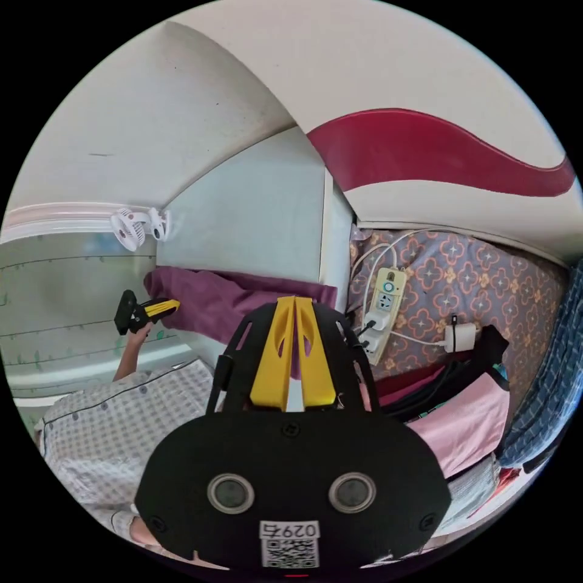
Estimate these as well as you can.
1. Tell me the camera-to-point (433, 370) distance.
0.326 m
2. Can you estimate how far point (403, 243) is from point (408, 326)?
0.216 m
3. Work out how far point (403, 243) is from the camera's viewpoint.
0.365 m
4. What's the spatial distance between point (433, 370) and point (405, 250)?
0.322 m
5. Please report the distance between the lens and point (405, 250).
0.364 m
